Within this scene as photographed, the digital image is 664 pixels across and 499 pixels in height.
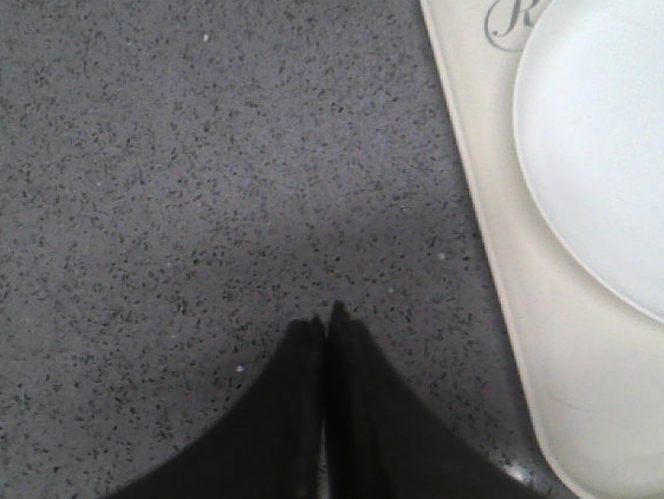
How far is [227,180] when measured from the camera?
26.0 centimetres

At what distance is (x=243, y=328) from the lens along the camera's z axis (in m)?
0.243

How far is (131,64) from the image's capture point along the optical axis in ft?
0.907

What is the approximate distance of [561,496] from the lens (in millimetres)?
220

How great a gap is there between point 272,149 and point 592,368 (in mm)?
161

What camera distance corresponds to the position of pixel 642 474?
8.53 inches

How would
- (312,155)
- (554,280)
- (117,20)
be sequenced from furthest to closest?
(117,20) → (312,155) → (554,280)

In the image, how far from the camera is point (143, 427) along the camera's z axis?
235 millimetres

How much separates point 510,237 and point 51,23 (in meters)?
0.242

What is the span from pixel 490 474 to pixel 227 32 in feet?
0.843

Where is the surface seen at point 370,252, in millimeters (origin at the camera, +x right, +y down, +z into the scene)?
(16, 1, 248)

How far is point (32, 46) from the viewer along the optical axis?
28.2 cm

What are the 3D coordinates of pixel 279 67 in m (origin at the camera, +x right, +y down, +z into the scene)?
(-0.025, -0.086, 0.272)

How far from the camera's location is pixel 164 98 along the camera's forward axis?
27.1 centimetres

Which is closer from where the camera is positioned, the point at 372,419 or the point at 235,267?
the point at 372,419

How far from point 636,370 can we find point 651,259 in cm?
4.5

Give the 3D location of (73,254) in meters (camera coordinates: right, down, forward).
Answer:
(-0.113, 0.002, 0.255)

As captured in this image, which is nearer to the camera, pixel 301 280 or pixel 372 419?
pixel 372 419

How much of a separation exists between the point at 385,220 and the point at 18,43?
0.658 ft

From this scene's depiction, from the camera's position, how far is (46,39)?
28.2 centimetres

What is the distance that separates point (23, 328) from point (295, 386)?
0.666ft

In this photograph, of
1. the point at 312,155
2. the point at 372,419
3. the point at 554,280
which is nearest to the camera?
the point at 372,419

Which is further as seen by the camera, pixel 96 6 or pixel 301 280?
pixel 96 6
